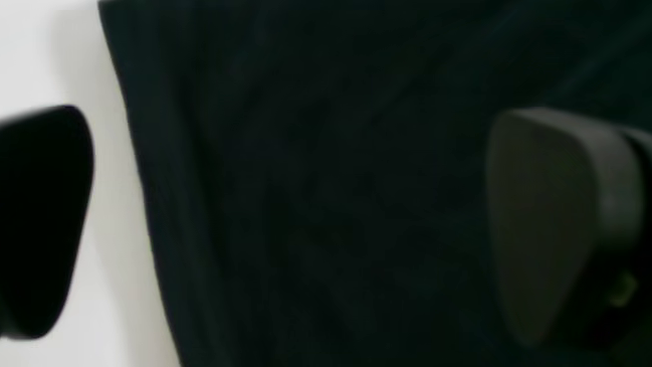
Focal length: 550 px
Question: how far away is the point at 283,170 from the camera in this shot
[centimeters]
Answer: Approximately 21.8 centimeters.

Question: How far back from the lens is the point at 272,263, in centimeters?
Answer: Approximately 21.2 centimeters.

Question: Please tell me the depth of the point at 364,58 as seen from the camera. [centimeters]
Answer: Approximately 22.5 centimeters.

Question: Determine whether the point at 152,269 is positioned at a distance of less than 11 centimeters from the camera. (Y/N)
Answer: N.

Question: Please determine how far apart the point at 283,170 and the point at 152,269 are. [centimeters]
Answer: Approximately 6.4 centimeters.

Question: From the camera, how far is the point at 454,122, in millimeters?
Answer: Approximately 226 millimeters.

